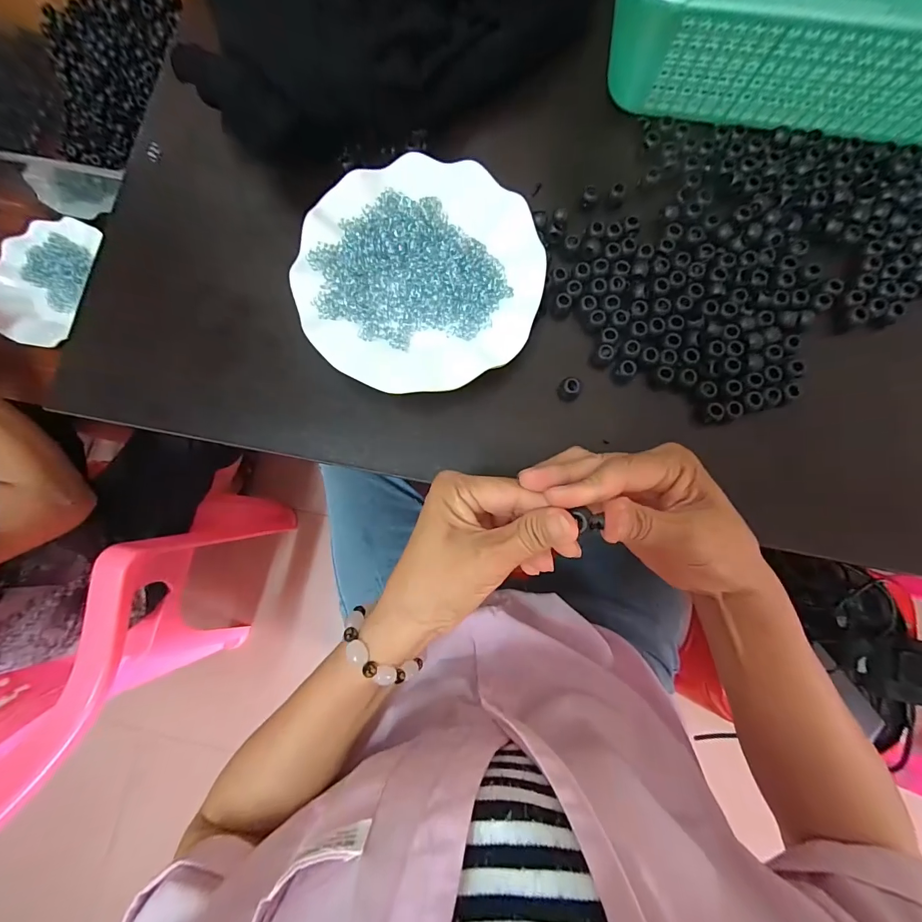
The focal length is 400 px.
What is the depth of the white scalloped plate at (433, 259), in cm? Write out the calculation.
Edges: (288, 275), (546, 275)
True span: about 20.4 cm
Span in the image = 546 - 288 = 258 px
Distance = focal length * true span / span in the image = 400 * 20.4 / 258 = 31.6 cm
